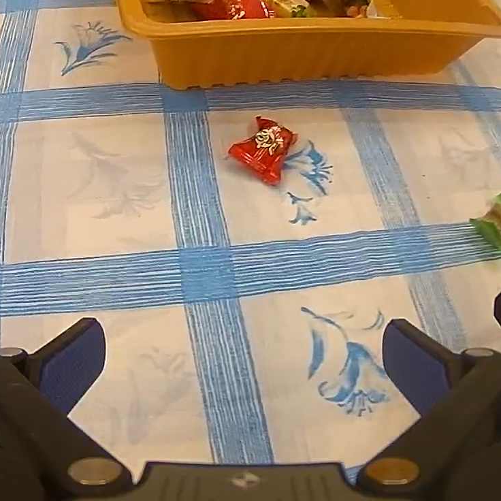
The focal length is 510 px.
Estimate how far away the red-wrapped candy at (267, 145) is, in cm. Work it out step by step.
Physical size ≈ 3.2 cm
Edge pixels: (249, 171), (283, 126)
Apparent size = √((283 − 249)² + (171 − 126)²) = 56 px
Distance from the camera = focal length × physical size ÷ apparent size = 510 × 3.2 ÷ 56 = 29.1 cm
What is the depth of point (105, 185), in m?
0.264
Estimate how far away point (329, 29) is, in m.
0.267
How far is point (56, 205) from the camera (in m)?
0.251
